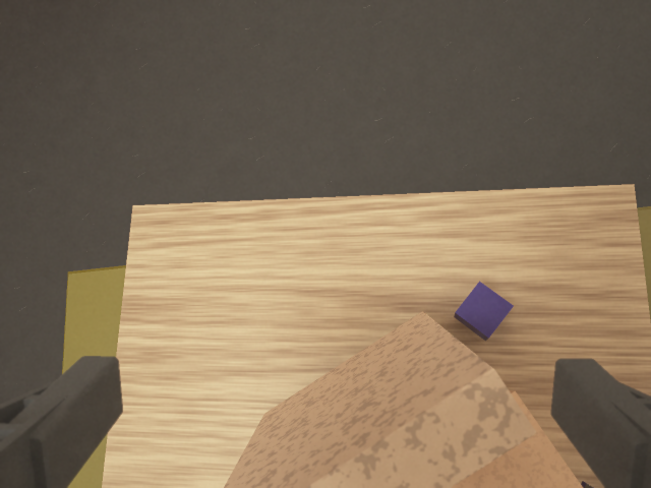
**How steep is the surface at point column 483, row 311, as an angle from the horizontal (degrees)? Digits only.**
0

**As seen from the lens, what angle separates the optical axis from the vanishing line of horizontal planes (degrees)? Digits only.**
72

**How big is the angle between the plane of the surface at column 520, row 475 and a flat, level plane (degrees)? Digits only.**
0

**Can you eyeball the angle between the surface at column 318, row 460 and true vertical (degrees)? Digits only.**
15

